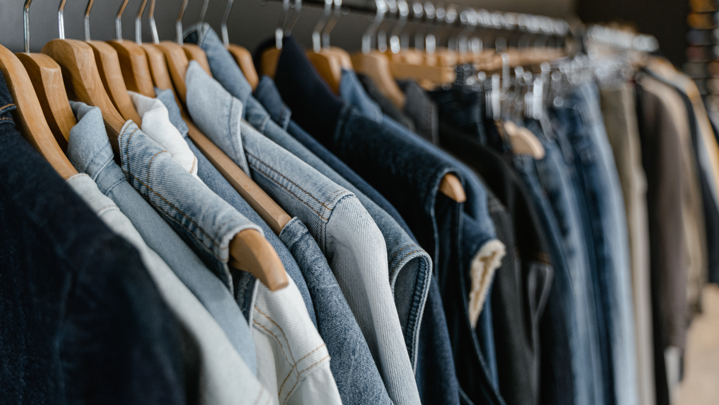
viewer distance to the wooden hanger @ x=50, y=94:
40cm
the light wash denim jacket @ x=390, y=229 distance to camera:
40cm
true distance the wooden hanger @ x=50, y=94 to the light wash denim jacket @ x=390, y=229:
26cm
